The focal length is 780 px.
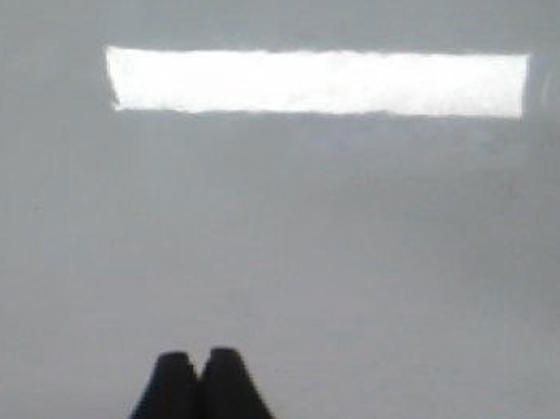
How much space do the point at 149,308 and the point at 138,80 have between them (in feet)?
0.312

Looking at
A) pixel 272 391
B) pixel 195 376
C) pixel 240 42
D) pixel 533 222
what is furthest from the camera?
pixel 240 42

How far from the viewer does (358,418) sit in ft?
0.910

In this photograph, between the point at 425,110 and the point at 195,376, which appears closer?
the point at 195,376

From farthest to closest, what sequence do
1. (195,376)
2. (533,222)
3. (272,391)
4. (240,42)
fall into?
(240,42), (533,222), (272,391), (195,376)

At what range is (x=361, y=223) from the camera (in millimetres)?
300

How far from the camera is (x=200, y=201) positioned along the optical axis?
11.84 inches

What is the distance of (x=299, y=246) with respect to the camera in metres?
0.297

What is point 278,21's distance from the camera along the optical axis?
0.327 metres

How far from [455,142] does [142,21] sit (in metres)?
0.137

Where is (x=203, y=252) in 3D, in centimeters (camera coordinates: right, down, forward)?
(-2.9, 1.6, 29.4)

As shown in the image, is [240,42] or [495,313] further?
[240,42]

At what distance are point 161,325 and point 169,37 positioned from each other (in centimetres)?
12.1

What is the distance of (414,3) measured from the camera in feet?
1.088

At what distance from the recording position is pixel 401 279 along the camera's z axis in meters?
0.293

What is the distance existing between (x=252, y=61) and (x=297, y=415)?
0.141m

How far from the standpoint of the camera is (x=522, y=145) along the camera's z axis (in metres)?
0.312

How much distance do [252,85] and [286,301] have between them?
3.55 inches

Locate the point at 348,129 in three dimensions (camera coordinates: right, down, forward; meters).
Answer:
(0.027, -0.032, 0.312)

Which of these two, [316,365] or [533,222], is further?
[533,222]

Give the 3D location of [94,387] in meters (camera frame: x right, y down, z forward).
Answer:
(-0.066, 0.064, 0.277)

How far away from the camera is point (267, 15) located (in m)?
0.328
